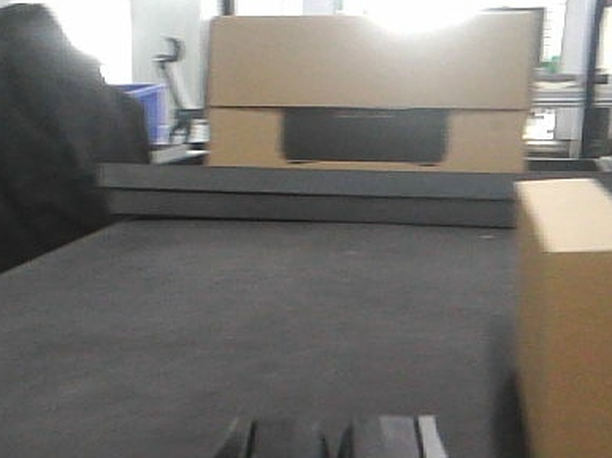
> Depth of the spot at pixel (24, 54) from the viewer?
1.203 meters
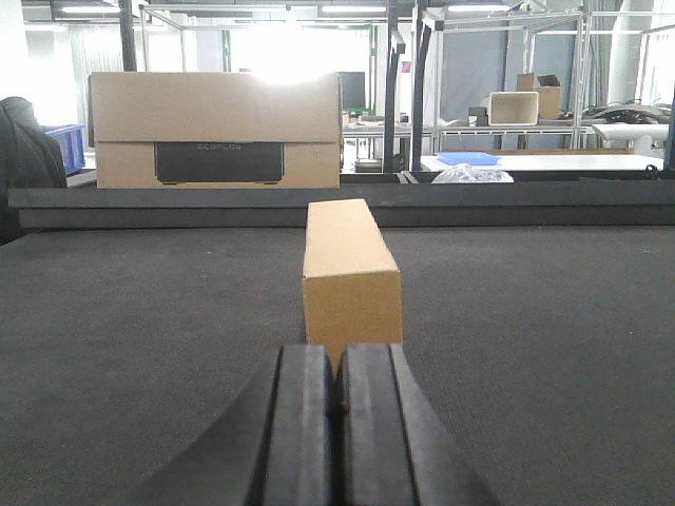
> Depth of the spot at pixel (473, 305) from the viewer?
0.628 meters
